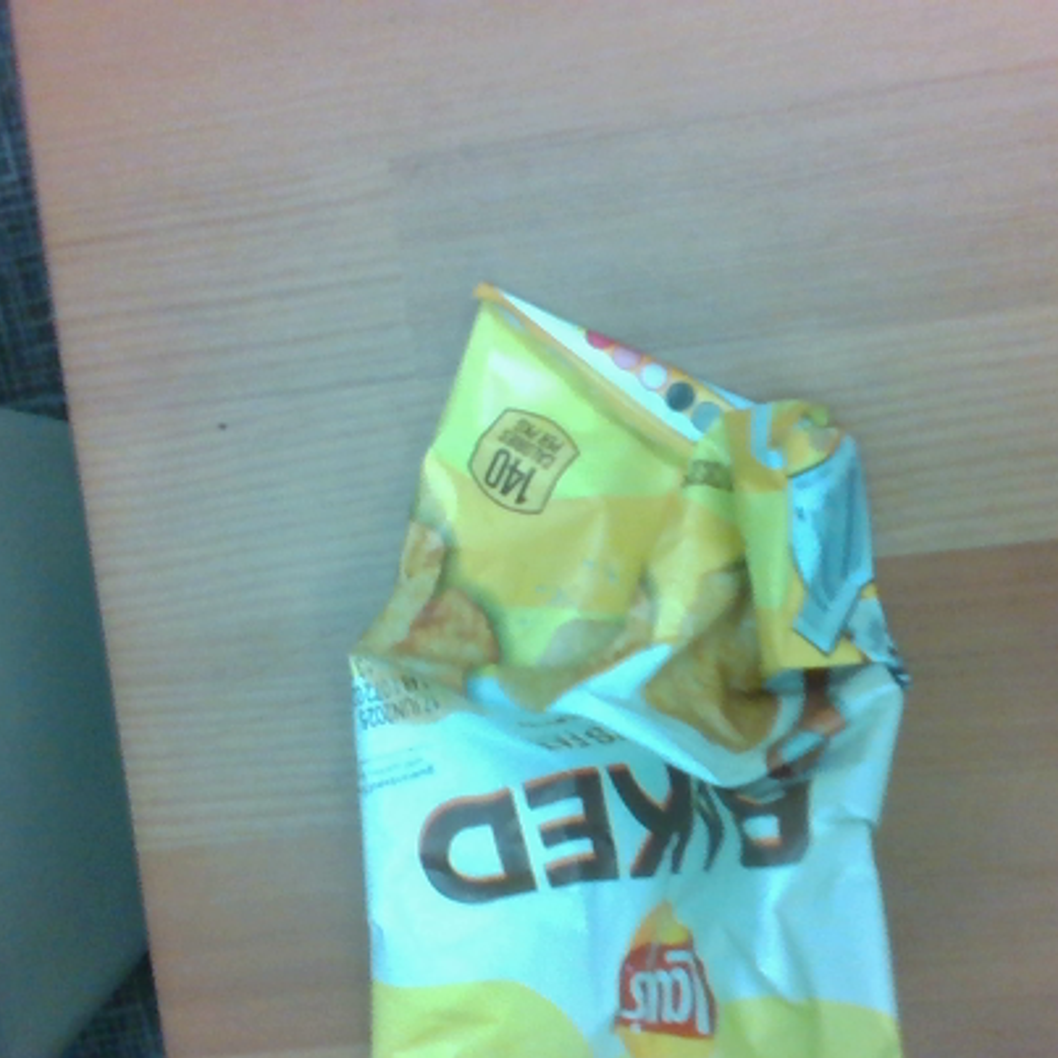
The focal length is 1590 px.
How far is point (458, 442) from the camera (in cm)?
27.4
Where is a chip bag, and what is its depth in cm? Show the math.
Pixel: (628, 896)
Endpoints: (358, 742), (896, 742)
Apparent size = 896 − 358 = 538 px
Real size ≈ 9.1 cm
Distance = focal length × real size / apparent size = 1590 × 9.1 / 538 = 26.9 cm
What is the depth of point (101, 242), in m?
0.294
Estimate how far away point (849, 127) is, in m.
0.278
